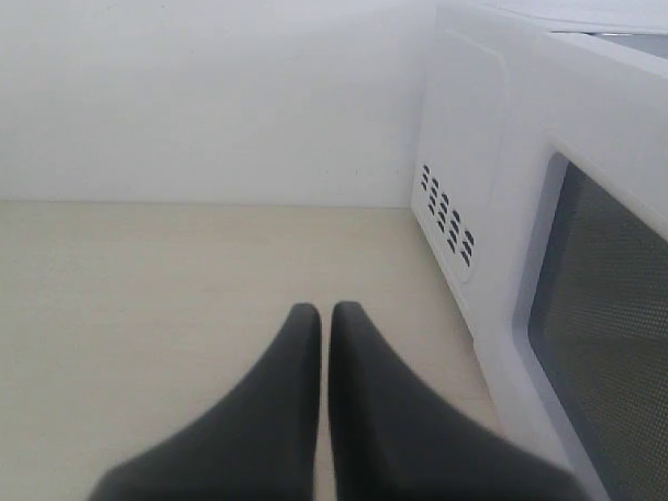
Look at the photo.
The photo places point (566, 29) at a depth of 0.33 m.
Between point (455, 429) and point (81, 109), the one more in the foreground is point (455, 429).
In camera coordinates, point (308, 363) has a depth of 0.09 m.
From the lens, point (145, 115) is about 0.62 m away.
